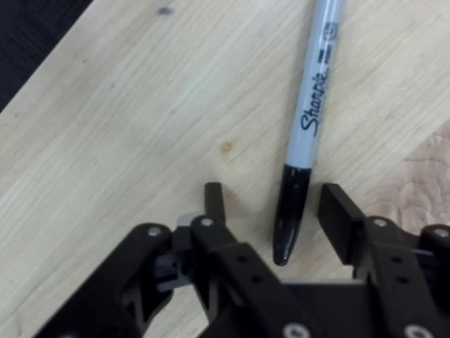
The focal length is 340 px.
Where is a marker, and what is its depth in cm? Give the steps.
Pixel: (293, 177)
Edges: (291, 128), (317, 133)
Size in the image = √((317 − 291)² + (133 − 128)²) = 26 px
Actual size ≈ 1.1 cm
Depth = focal length × actual size / size in the image = 340 × 1.1 / 26 = 14.4 cm
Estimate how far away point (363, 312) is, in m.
0.086
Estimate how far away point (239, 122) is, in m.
0.162
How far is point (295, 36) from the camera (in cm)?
15.3
